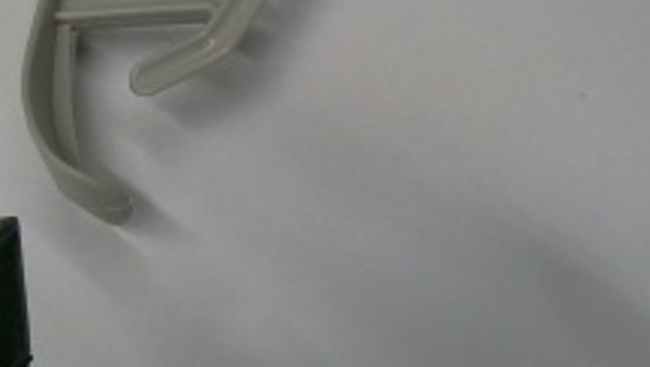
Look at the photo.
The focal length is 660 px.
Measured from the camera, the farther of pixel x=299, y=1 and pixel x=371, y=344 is pixel x=299, y=1.
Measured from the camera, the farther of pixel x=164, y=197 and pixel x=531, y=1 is pixel x=531, y=1.
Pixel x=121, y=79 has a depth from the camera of 19 centimeters.
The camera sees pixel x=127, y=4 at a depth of 20 centimeters.
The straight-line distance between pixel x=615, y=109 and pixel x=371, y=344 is 9 centimeters.
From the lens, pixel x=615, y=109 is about 18 centimeters away.
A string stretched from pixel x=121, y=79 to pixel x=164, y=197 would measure 4 centimeters.
